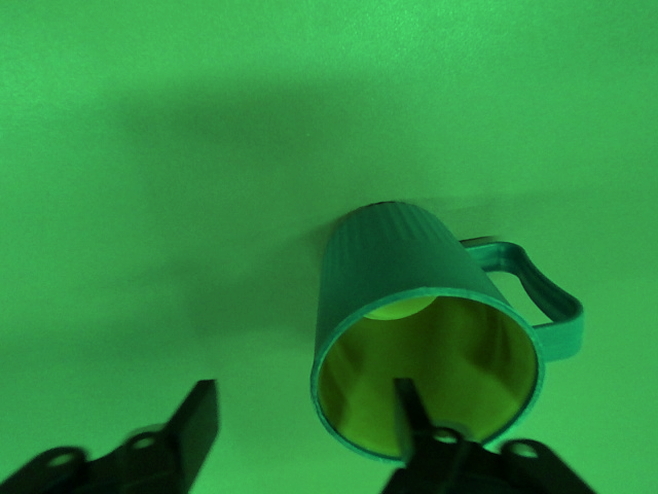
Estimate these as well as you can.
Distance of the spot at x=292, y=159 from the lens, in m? 0.198 m
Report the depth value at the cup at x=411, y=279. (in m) 0.134 m
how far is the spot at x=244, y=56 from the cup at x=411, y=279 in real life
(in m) 0.125 m
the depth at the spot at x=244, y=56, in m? 0.178 m
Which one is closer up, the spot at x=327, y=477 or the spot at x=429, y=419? The spot at x=429, y=419
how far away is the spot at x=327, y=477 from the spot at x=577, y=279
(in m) 0.226 m
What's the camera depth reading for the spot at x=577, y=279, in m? 0.227 m
